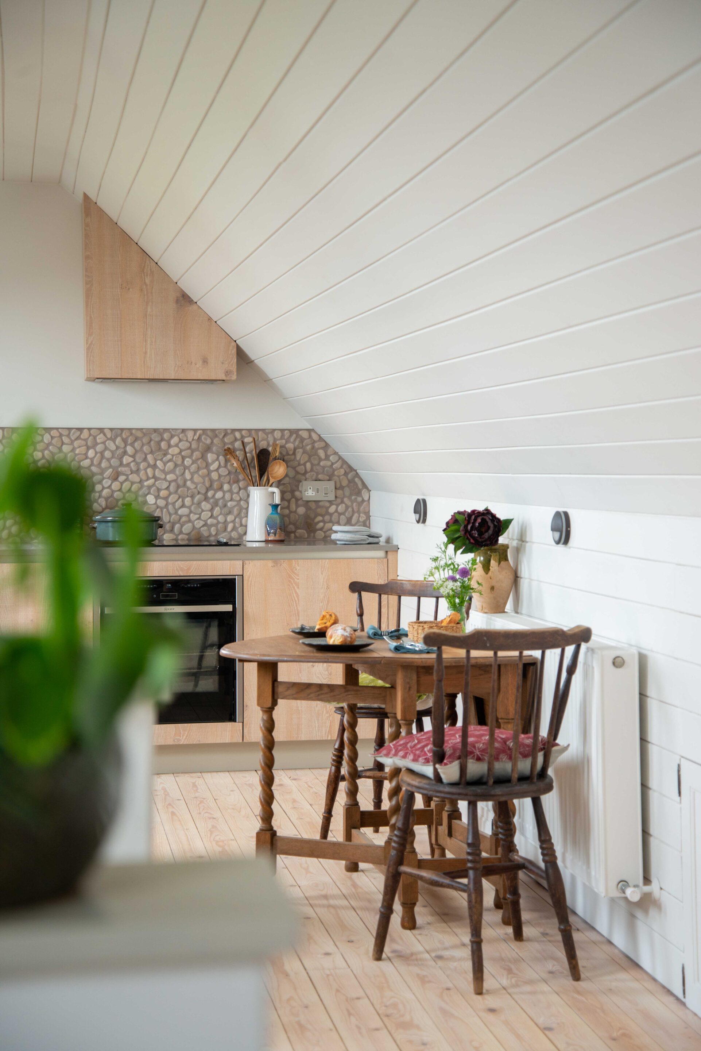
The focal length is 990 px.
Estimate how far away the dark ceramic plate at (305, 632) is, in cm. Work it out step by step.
Opposite edges: (290, 629), (325, 634)
Physical size ~ 12.7 cm
Size in the image = sqrt((325 - 290)**2 + (634 - 629)**2) = 35 px
Depth = focal length * physical size / size in the image = 990 * 12.7 / 35 = 359.2 cm
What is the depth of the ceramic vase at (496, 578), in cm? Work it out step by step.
Opposite edges: (498, 544), (498, 613)
Physical size ~ 24.7 cm
Size in the image = 613 - 544 = 69 px
Depth = focal length * physical size / size in the image = 990 * 24.7 / 69 = 354.4 cm
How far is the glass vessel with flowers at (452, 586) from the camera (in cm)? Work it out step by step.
Opposite edges: (444, 540), (464, 631)
Physical size ~ 33.0 cm
Size in the image = sqrt((464 - 444)**2 + (631 - 540)**2) = 93 px
Depth = focal length * physical size / size in the image = 990 * 33.0 / 93 = 351.3 cm
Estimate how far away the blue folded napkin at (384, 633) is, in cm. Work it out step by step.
Opposite edges: (366, 631), (407, 635)
Physical size ~ 14.4 cm
Size in the image = sqrt((407 - 366)**2 + (635 - 631)**2) = 41 px
Depth = focal length * physical size / size in the image = 990 * 14.4 / 41 = 347.7 cm
